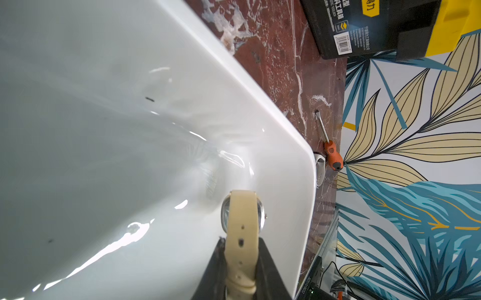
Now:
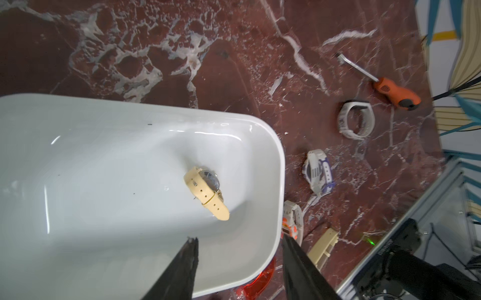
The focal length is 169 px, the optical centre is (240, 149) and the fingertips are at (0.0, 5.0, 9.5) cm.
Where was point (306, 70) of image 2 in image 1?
[300, 113]
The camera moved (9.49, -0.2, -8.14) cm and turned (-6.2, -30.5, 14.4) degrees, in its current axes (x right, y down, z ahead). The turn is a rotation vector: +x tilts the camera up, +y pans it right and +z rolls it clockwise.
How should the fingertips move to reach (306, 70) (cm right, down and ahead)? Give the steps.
Match in image 1: (300, 113)
Lens distortion: small
Corrected for the turn = (300, 113) rotated by (6.2, 30.5, -14.4) degrees = (424, 36)
Disparity in x = 424 − 306 = 118 px
Pixels from centre = 424 − 240 = 184 px
Depth = (focal length × move right − pixels from centre × move ahead) / disparity = (169 × 9.49 − 184 × (-8.14)) / 118 = (1603.81 − (-1497.76)) / 118 = 3101.57 / 118 = 26.3 cm
Right of the camera ≈ 10.3 cm
Down from the camera ≈ -11.6 cm
From the fingertips = (right, down, depth) − fingertips = (10.3, -11.6, 26.3) − (0.0, 5.0, 9.5) = (10.3, -16.6, 16.8) cm
Between the fingers? no
